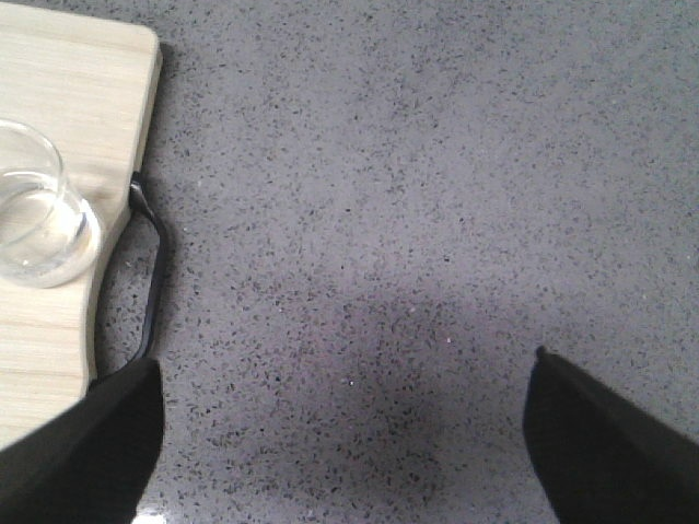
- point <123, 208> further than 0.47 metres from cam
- Nope.
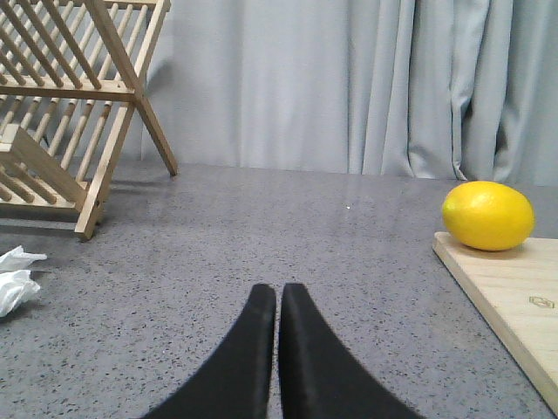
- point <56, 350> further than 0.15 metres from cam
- Yep.
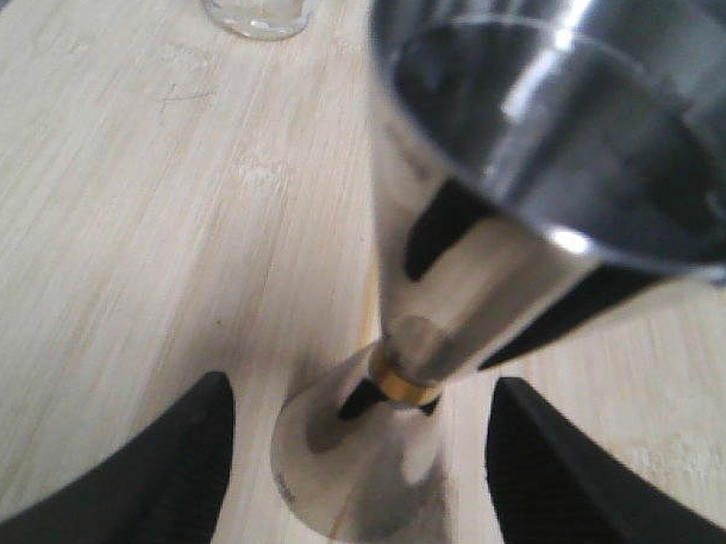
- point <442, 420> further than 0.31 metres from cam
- Nope.
